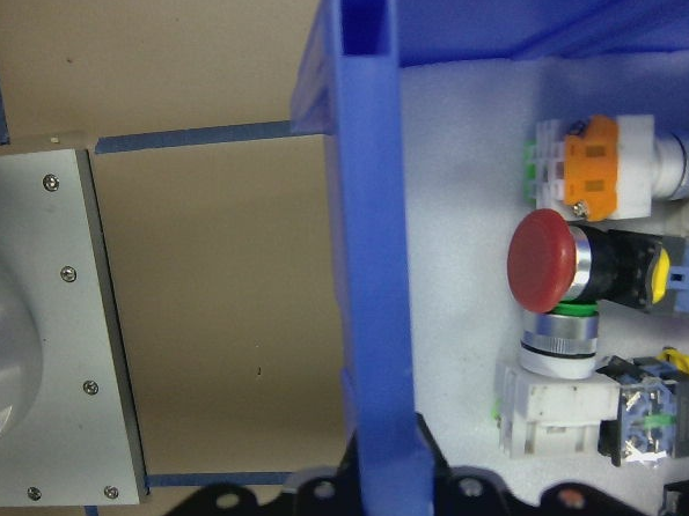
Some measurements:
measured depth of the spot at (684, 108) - 8 in
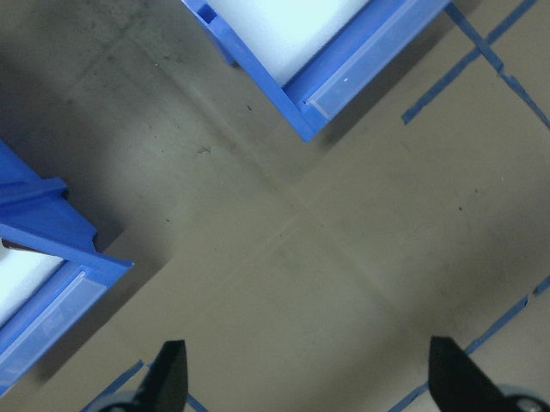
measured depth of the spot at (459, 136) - 16 in
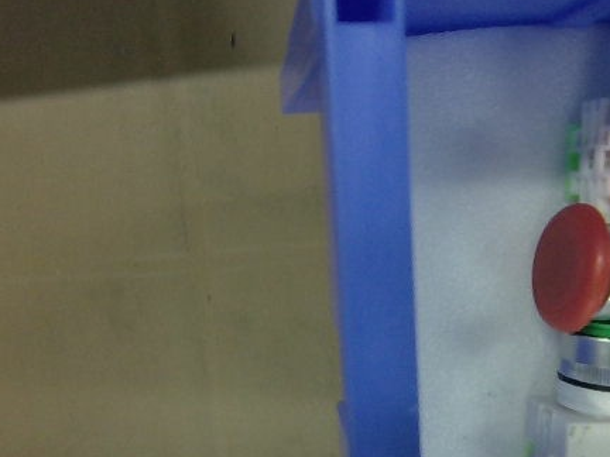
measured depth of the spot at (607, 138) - 7 in
